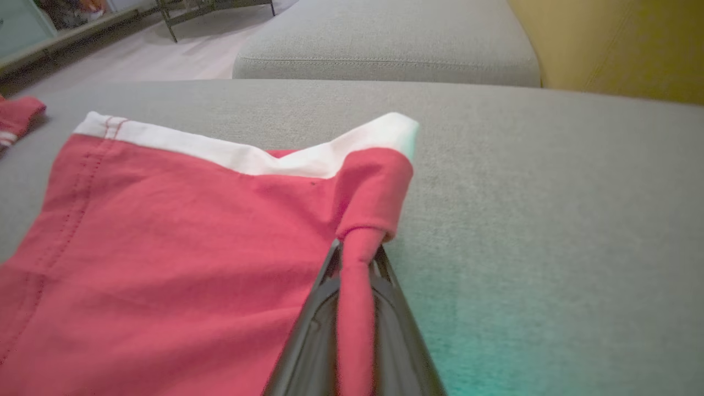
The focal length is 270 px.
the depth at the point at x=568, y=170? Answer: 6.9 inches
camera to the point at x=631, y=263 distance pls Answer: 5.1 inches
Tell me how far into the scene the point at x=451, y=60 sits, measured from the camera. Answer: 16.2 inches
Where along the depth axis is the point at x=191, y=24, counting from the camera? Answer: 73.0 inches
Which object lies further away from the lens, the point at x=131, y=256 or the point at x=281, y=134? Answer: the point at x=281, y=134
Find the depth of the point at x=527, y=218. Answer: 5.9 inches
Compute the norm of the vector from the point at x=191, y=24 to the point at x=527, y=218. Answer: 95.3 inches
